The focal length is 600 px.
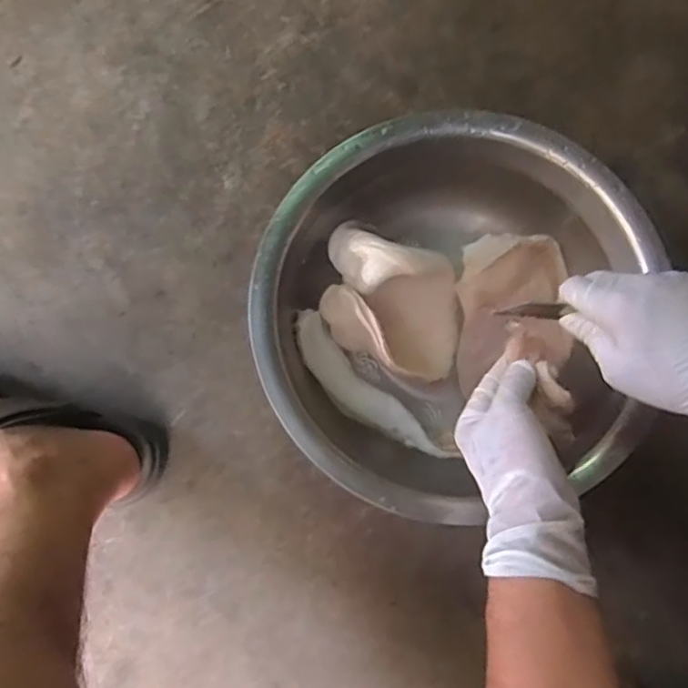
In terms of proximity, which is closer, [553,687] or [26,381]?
[553,687]

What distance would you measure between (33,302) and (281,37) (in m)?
0.381

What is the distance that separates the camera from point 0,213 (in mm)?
618

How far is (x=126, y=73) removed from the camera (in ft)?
2.130

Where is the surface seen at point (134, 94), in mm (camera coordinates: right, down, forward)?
(-225, -267, 641)

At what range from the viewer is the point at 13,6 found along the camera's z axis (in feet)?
2.175

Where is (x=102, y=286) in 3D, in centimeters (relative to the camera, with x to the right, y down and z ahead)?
(-24.2, -5.8, 60.0)

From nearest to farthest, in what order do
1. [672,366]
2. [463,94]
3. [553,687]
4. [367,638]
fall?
[553,687] < [672,366] < [367,638] < [463,94]

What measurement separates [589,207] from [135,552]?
20.26 inches

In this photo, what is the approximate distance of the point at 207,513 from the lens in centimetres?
55.1

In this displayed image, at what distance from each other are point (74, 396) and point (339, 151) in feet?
1.114

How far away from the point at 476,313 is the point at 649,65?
361 millimetres

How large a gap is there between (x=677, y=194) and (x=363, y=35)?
0.370 meters

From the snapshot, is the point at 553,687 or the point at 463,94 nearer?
the point at 553,687

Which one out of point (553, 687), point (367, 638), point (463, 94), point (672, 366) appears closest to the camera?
point (553, 687)

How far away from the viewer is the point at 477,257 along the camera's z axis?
0.543 meters

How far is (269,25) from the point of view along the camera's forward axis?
651 millimetres

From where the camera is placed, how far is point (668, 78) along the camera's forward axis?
25.28 inches

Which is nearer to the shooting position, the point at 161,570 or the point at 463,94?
the point at 161,570

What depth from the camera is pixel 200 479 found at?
0.557 m

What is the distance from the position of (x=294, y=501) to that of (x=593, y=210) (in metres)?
0.373

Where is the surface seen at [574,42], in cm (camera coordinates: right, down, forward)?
(25.1, -32.9, 65.2)

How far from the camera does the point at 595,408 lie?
0.499 m
